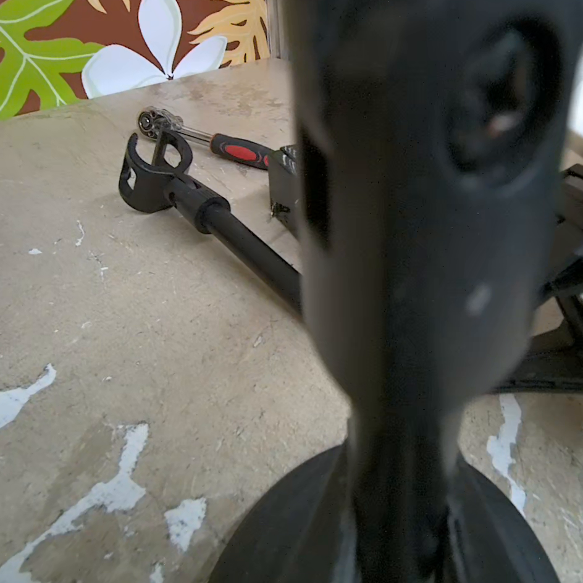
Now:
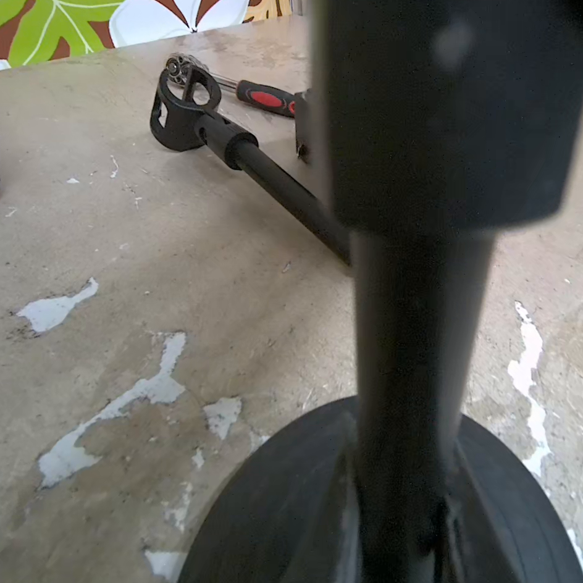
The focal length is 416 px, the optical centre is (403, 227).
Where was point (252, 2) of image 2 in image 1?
[229, 47]
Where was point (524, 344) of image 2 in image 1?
[503, 416]
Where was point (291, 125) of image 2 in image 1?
[265, 178]
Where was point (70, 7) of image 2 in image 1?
[40, 60]
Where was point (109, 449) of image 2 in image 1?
[58, 572]
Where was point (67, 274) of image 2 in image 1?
[23, 361]
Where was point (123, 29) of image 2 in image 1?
[97, 79]
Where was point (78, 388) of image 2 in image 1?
[27, 498]
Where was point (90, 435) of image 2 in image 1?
[38, 556]
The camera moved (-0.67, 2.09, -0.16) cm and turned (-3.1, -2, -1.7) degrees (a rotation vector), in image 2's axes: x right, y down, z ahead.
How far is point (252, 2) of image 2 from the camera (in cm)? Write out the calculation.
Match in image 1: (229, 47)
Lens distortion: small, but non-square pixels can throw off triangulation
Depth by eye ≈ 67.0 cm
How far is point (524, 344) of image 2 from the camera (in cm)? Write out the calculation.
Match in image 1: (503, 416)
Lens distortion: small, but non-square pixels can throw off triangulation
Depth by eye ≈ 19.6 cm
